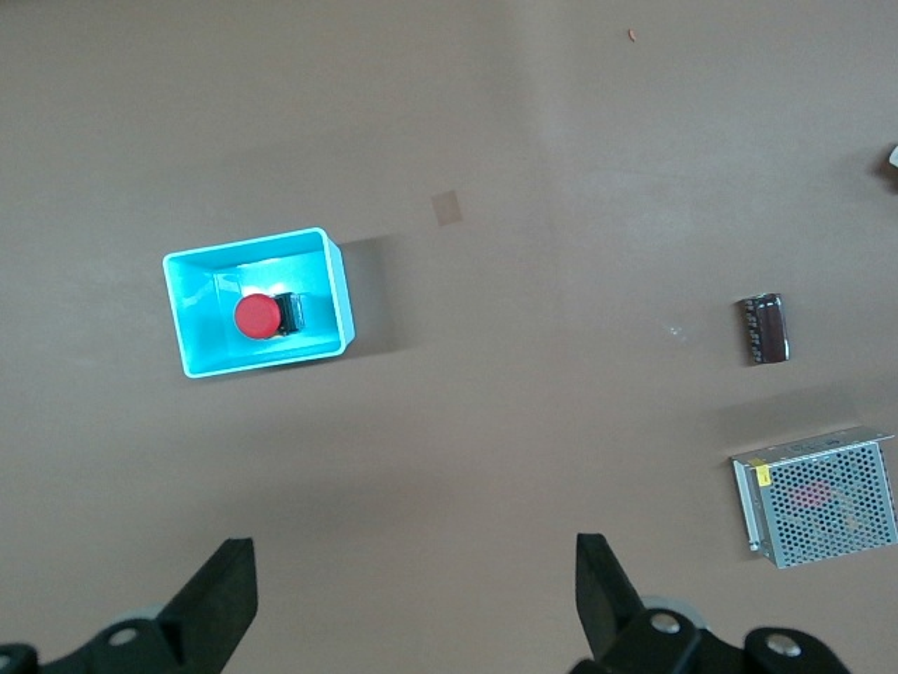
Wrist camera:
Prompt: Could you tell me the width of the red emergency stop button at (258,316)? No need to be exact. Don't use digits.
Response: four centimetres

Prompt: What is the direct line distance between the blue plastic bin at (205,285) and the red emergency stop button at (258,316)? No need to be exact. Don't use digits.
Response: ten centimetres

